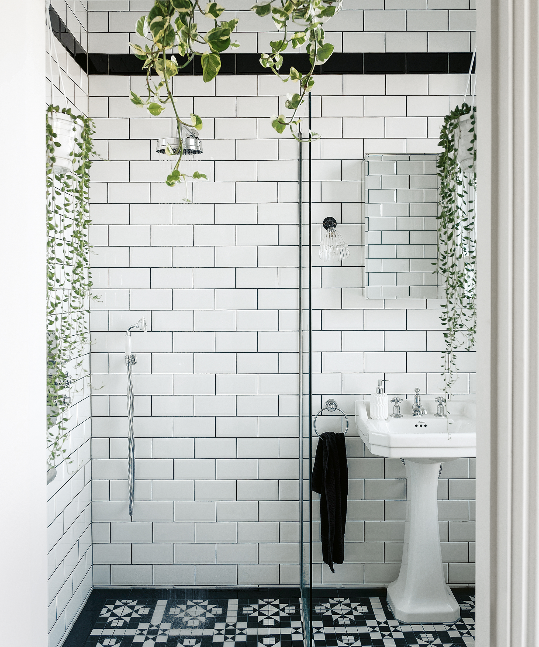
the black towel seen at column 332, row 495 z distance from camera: 2.96 m
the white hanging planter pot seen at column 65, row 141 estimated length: 0.23 m
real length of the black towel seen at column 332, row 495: 0.62 m
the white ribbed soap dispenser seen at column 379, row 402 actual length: 0.17 m
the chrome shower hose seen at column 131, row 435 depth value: 2.92 m
